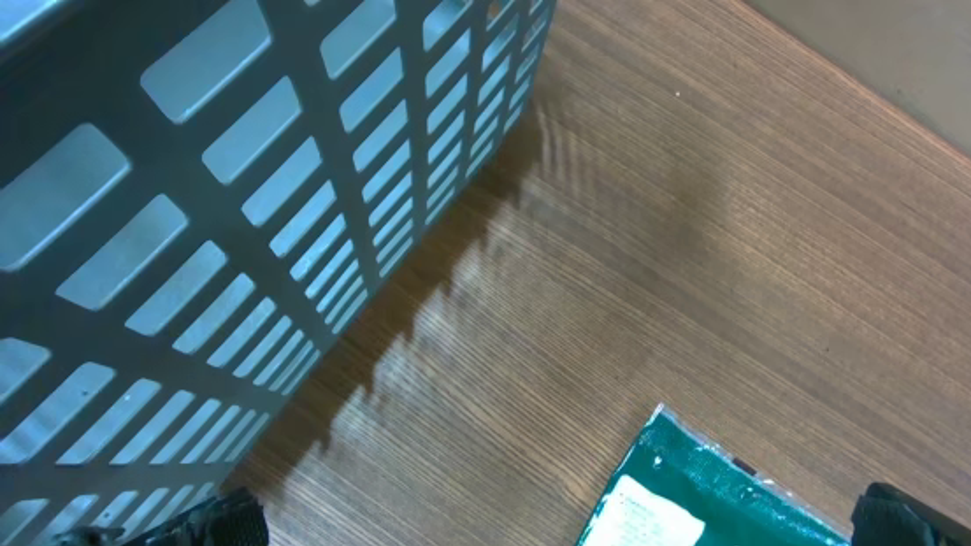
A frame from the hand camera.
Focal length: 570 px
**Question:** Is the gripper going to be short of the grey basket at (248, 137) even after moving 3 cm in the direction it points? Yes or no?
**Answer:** yes

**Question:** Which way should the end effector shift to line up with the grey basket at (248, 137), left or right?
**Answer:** left

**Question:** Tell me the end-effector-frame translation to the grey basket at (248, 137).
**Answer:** left: 7.0 cm, up: 5.3 cm, forward: 6.1 cm

